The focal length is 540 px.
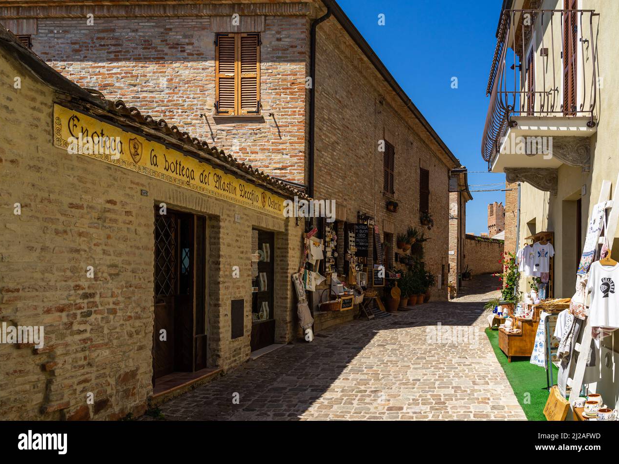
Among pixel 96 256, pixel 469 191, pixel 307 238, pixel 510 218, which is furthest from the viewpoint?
pixel 469 191

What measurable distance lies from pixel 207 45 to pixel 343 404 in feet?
28.7

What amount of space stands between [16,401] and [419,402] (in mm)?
4366

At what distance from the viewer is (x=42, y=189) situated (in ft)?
14.7

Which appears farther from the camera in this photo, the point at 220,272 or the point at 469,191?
the point at 469,191

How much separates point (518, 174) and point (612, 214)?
411 centimetres

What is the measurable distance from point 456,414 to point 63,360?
408cm

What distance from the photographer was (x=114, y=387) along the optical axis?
5335 millimetres

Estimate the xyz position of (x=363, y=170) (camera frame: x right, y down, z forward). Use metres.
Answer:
(1.58, -1.80, 15.88)

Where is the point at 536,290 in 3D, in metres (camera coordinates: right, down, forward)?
(4.04, 1.04, 9.64)

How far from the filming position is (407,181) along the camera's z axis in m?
21.2

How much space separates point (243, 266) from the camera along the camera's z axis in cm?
897

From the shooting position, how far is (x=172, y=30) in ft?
39.6

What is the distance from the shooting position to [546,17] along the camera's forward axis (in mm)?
9236

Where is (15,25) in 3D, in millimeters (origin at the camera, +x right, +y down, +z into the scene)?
(-6697, -4703, 12325)

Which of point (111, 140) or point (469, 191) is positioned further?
point (469, 191)

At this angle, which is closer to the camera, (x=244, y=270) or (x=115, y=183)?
(x=115, y=183)

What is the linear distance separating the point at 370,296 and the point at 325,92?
6.10m

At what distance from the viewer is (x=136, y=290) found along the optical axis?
5.82 m

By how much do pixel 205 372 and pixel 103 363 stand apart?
8.05 feet

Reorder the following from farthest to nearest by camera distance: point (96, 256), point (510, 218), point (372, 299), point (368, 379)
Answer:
point (510, 218)
point (372, 299)
point (368, 379)
point (96, 256)

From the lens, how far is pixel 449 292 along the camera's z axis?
95.8 ft
